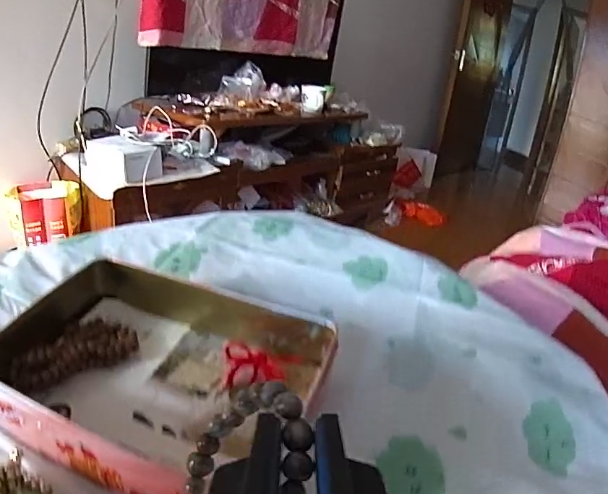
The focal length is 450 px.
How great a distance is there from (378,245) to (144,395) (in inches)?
12.36

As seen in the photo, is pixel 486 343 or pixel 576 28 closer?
pixel 486 343

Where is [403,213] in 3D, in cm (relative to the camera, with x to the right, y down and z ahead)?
(52.9, -18.8, 234.4)

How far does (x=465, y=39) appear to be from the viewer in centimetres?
276.9

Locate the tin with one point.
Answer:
(163, 458)

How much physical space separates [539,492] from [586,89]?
2963mm

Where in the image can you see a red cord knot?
(253, 361)

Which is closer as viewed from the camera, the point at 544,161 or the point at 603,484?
the point at 603,484

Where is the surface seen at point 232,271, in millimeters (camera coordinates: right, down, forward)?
(-67, 22, 410)

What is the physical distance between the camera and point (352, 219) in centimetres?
201.9

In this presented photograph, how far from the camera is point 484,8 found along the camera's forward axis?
276.8 centimetres

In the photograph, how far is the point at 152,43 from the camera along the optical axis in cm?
125.3

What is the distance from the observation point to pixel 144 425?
0.786ft

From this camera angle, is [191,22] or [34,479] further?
[191,22]

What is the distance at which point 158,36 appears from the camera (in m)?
1.250

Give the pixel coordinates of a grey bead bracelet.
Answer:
(235, 415)

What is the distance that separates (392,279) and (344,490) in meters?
0.364

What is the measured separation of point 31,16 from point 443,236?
2.072m

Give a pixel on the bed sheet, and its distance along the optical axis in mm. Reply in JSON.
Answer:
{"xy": [488, 343], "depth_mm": 356}

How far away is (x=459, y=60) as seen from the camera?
2816 millimetres

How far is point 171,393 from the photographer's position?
26.8 cm
